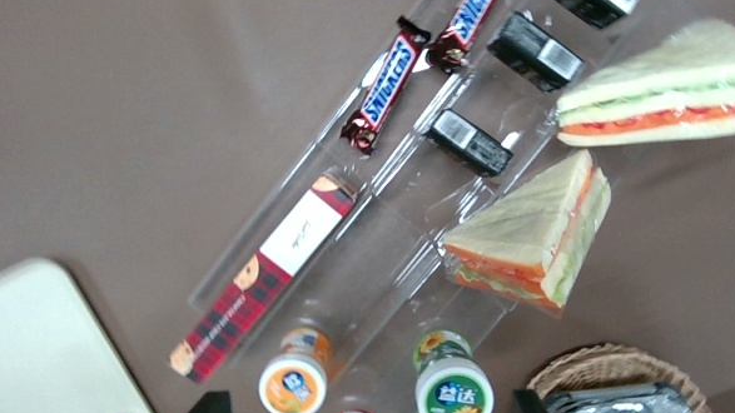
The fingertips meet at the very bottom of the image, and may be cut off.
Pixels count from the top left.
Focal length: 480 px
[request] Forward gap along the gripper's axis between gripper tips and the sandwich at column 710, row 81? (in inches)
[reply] 7.3 inches.
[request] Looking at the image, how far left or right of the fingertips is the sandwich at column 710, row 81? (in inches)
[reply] Just about 8.4 inches to the right.
